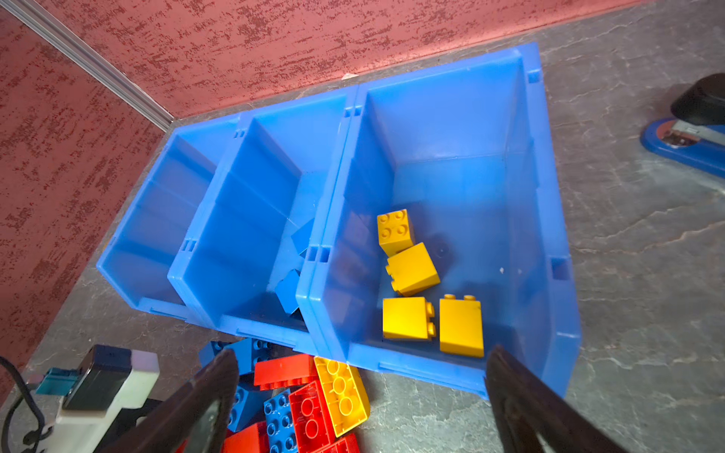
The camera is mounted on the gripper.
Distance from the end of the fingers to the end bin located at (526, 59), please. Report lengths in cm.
23.6 cm in a straight line.
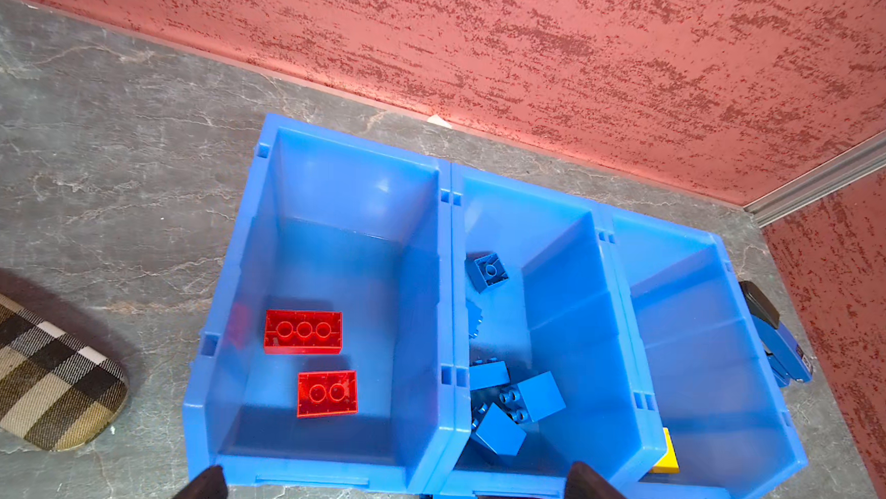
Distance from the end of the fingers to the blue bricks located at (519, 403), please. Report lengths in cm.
24.5 cm in a straight line.
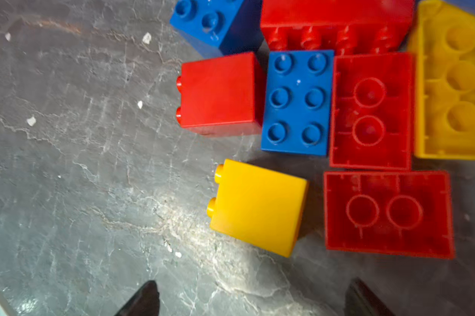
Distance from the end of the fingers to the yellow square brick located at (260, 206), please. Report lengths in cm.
3.4 cm in a straight line.
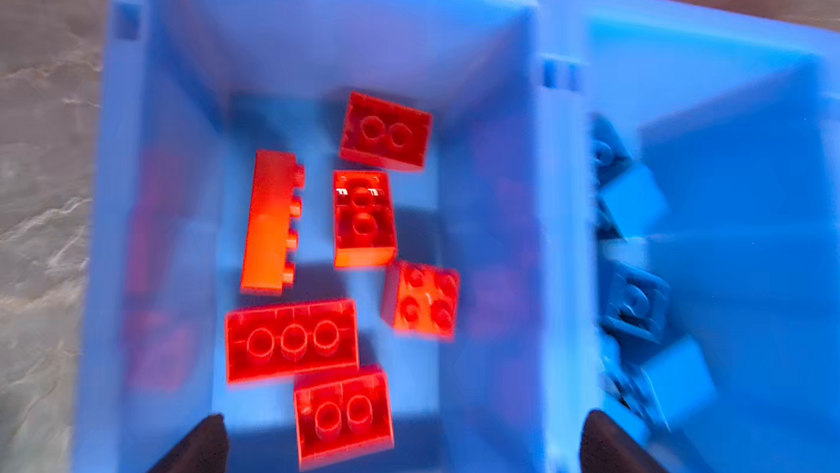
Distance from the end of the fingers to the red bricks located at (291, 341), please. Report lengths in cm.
12.5 cm in a straight line.
